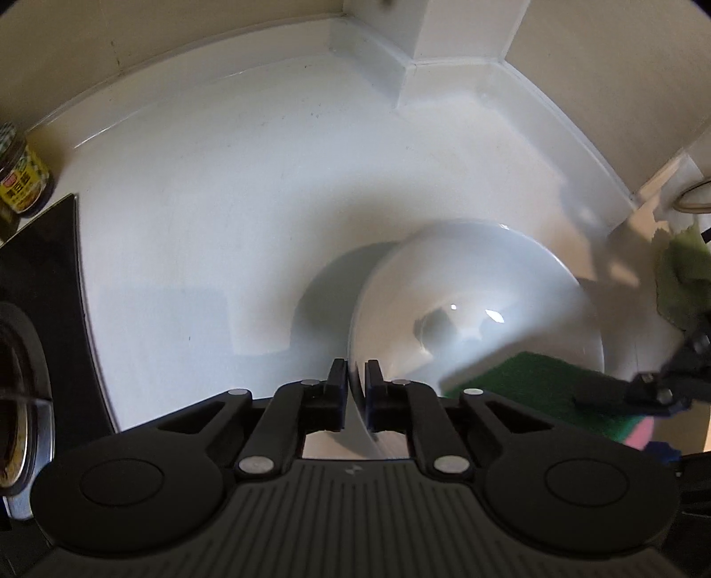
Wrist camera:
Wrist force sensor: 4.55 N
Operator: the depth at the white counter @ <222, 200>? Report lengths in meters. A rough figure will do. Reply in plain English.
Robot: The white counter @ <222, 200> has a depth from the camera of 0.25 metres.
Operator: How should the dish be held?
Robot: Firmly but gently by its rim.
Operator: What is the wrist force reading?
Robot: 4.55 N
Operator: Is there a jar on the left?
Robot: Yes, at the left edge.
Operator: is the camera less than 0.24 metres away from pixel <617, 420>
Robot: Yes.
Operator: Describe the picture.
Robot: A black gripper holds the rim of a white dish over a white counter while a green scrubbing pad is held against the dish, with part of a stove and a jar at the left.
